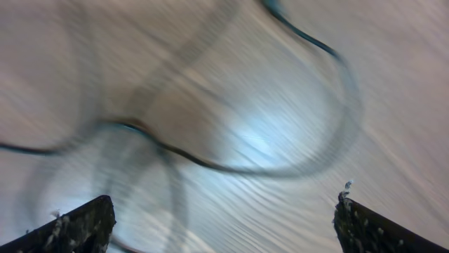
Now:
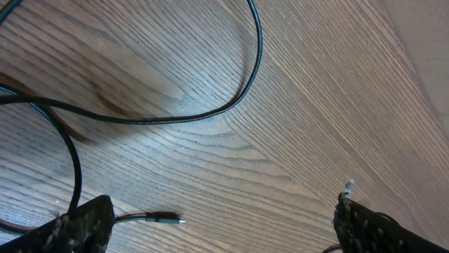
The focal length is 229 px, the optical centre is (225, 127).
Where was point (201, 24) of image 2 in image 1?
[294, 89]
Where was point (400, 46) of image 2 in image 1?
out of view
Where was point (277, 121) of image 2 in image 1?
[361, 185]
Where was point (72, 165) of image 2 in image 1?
[171, 197]
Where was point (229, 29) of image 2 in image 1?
[318, 94]
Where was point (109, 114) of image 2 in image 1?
[207, 161]
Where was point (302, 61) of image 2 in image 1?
[392, 126]
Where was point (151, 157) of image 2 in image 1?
[235, 203]
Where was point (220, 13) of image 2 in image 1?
[312, 80]
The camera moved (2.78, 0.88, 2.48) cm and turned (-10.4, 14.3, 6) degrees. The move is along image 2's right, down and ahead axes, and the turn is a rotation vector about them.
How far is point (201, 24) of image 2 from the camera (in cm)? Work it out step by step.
Match in image 1: (294, 89)
Lens distortion: small
Corrected for the turn = (294, 89) rotated by (10.4, -14.3, -6) degrees = (230, 43)
Shift in x = 230 - 201 = 29 px
Pixels from centre = 230 - 225 = 5 px
Depth = (focal length × move right - pixels from centre × move ahead) / shift = (229 × 2.78 - 5 × 2.48) / 29 = (636.62 - 12.4) / 29 = 624.22 / 29 = 21.5 cm
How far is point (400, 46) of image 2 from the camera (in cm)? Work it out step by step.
Match in image 1: out of view, so can't triangulate
Estimated depth ≈ 32.9 cm
